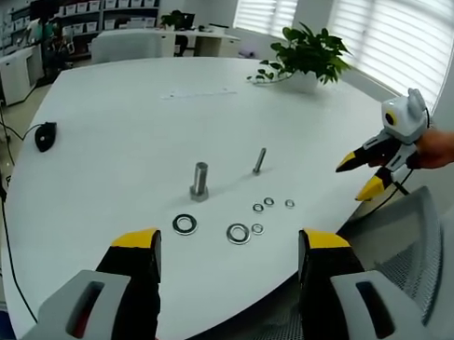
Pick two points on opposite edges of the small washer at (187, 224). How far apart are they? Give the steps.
Actual size ~ 3.7 cm
Edge pixels: (172, 224), (197, 224)
Size in pixels = 197 - 172 = 25 px
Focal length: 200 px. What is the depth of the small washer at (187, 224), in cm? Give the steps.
Distance from the camera = focal length * actual size / size in pixels = 200 * 3.7 / 25 = 29.6 cm
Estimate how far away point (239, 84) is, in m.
0.859
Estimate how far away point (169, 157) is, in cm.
39.1
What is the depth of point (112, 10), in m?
2.911
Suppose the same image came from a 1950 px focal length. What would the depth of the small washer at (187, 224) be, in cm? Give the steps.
Distance from the camera = focal length * actual size / size in pixels = 1950 * 3.7 / 25 = 288.6 cm
